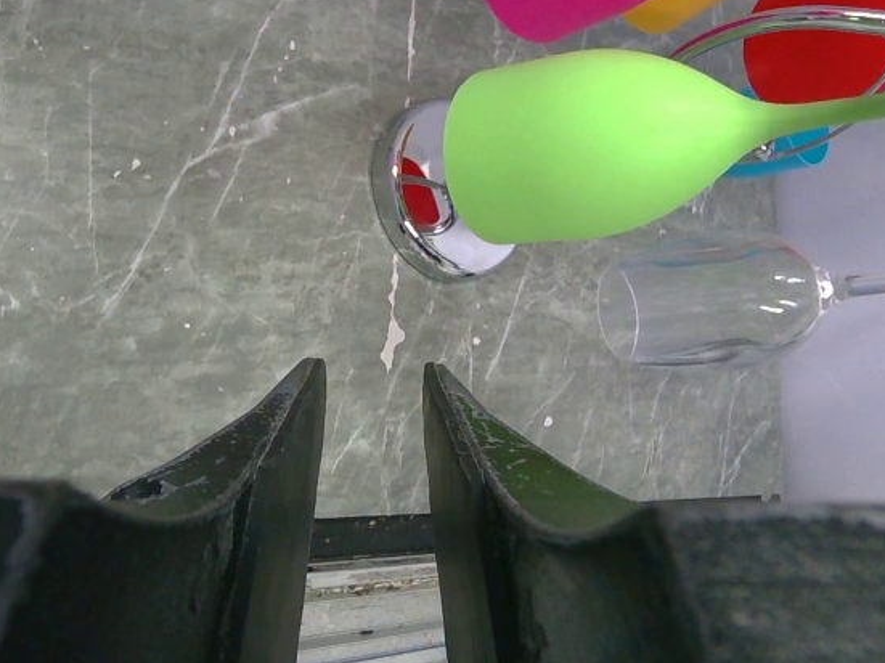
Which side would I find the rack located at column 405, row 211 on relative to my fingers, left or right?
right

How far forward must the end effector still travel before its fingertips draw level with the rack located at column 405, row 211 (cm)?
25.9

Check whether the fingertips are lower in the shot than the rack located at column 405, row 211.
yes

